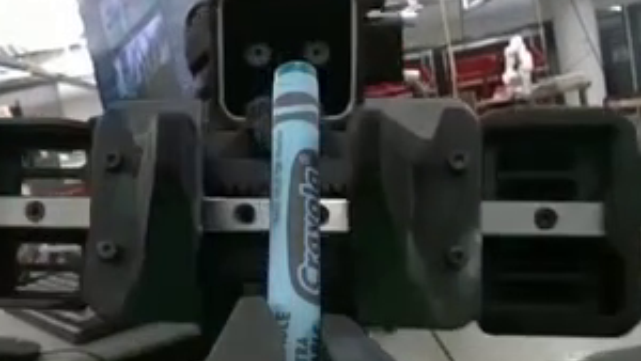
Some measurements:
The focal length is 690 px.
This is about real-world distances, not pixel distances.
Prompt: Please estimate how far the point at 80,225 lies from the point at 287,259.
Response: about 110 millimeters

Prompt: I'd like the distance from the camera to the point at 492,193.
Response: about 210 millimeters

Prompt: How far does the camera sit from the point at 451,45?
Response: about 5438 millimeters

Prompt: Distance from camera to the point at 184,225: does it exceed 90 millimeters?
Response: yes

